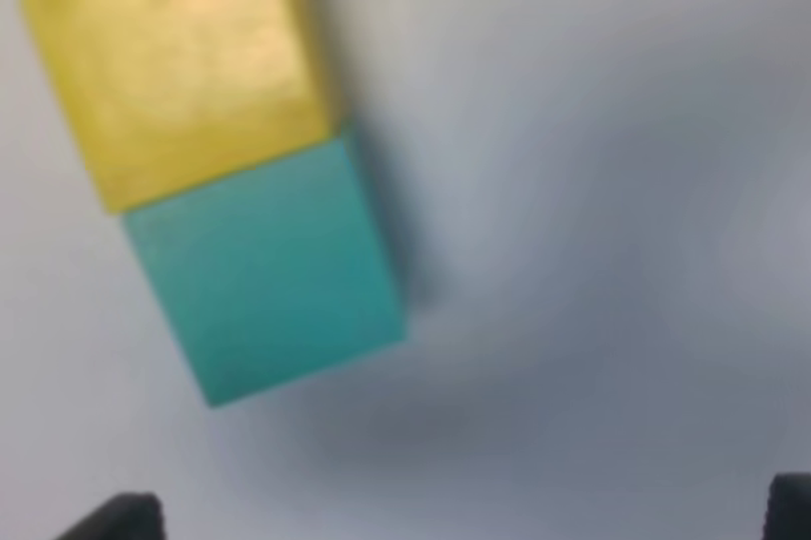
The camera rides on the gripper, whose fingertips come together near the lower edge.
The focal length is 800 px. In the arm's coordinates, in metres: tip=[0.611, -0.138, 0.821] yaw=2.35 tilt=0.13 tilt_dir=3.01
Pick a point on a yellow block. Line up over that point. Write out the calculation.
Yellow block: pixel (184, 92)
Going straight down, the gripper lands at: (415, 376)
Error right in the image ≈ -0.039 m
Error up in the image ≈ 0.062 m
Image right, in the arm's axes = (cos(yaw), sin(yaw)) = (cos(2.35), sin(2.35)) = (-0.703, 0.711)
Image up, in the arm's axes = (-sin(yaw), cos(yaw)) = (-0.711, -0.703)
Move = error right × image right + error up × image up = -0.039 × (-0.703, 0.711) + 0.062 × (-0.711, -0.703) = (-0.017, -0.071) m
Target = tip + move = (0.611, -0.138) + (-0.017, -0.071) = (0.594, -0.209) m
Distance to move = √((-0.017)² + (-0.071)²) = 0.073 m
Already lined up (within 0.02 m)? 0.073 ≥ 0.02, so no
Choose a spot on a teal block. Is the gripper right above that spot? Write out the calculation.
Teal block: pixel (264, 262)
Going straight down, the gripper lands at: (415, 376)
Error right in the image ≈ -0.028 m
Error up in the image ≈ 0.034 m
Image right, in the arm's axes = (cos(yaw), sin(yaw)) = (cos(2.35), sin(2.35)) = (-0.703, 0.711)
Image up, in the arm's axes = (-sin(yaw), cos(yaw)) = (-0.711, -0.703)
Move = error right × image right + error up × image up = -0.028 × (-0.703, 0.711) + 0.034 × (-0.711, -0.703) = (-0.004, -0.044) m
Target = tip + move = (0.611, -0.138) + (-0.004, -0.044) = (0.607, -0.182) m
Distance to move = √((-0.004)² + (-0.044)²) = 0.044 m
Lined up (within 0.02 m)? 0.044 ≥ 0.02, so no
